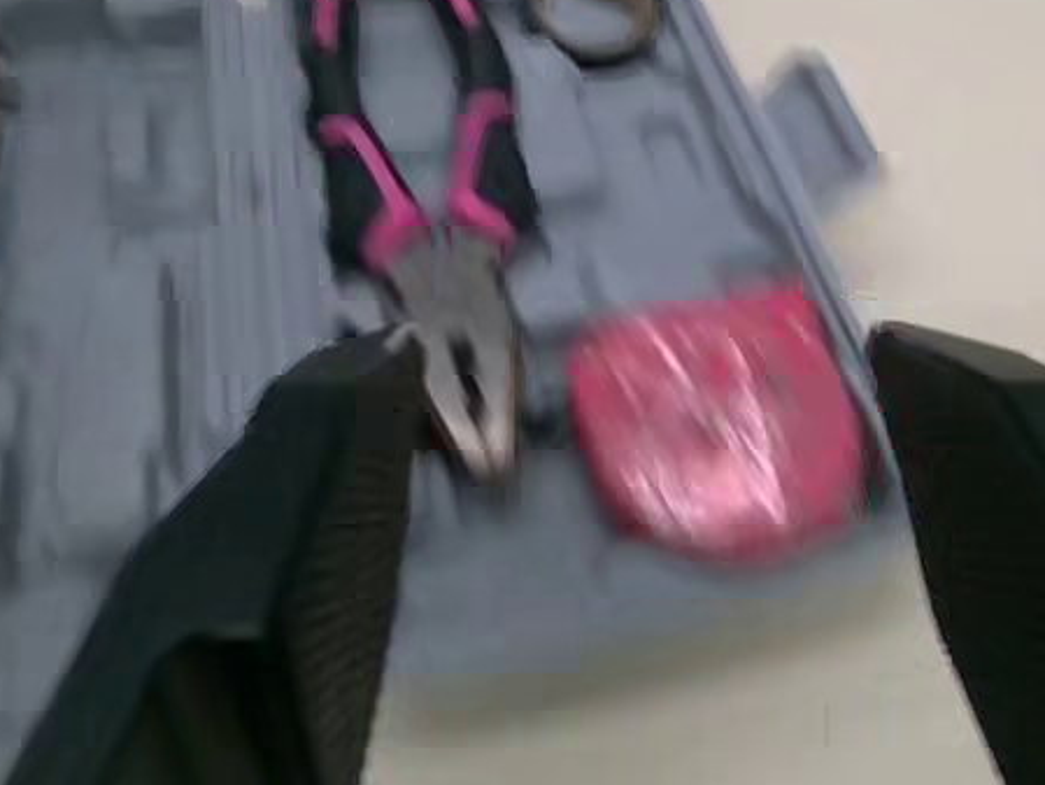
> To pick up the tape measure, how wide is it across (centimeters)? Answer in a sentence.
My estimate is 5.7 cm.
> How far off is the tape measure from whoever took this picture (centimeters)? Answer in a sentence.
The tape measure sits about 18.5 cm away.
